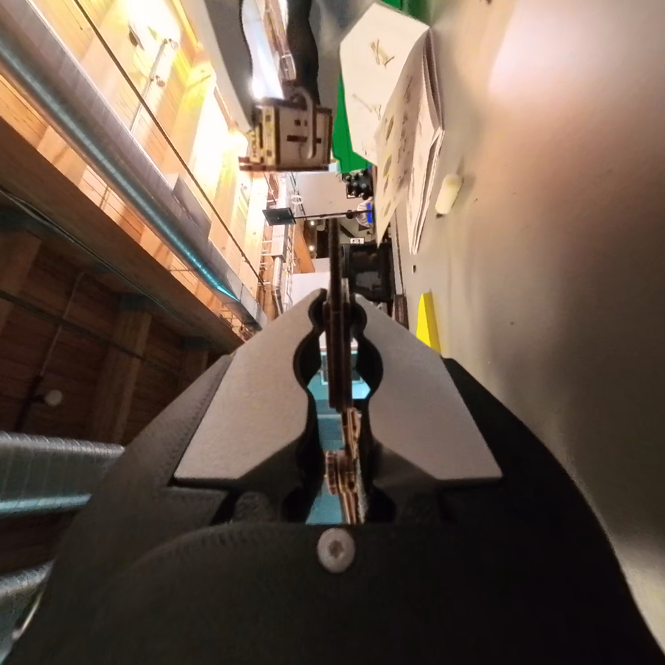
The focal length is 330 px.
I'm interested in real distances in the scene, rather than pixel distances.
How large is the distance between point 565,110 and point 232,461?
12.4 centimetres

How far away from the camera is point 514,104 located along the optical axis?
11.7 cm

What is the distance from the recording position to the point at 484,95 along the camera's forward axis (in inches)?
5.71

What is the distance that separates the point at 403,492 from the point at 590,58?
0.111 m

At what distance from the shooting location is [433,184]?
0.874 ft

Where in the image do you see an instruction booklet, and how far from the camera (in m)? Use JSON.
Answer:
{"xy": [407, 108], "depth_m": 0.262}

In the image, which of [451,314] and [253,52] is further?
[253,52]

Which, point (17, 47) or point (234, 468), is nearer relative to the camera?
point (234, 468)

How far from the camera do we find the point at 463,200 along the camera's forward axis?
0.614 ft

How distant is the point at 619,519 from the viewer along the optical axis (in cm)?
7.6

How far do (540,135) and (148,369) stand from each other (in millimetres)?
4442

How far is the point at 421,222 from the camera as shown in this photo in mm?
321

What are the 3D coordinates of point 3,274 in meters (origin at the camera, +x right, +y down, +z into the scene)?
(-2.161, -0.385, 2.213)

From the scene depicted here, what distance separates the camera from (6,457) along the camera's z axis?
74.82 inches

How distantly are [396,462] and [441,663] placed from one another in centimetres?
3.1

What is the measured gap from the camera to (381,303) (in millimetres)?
2252

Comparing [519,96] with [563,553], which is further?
[519,96]

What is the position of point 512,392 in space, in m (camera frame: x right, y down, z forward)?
(0.076, 0.025, 0.134)
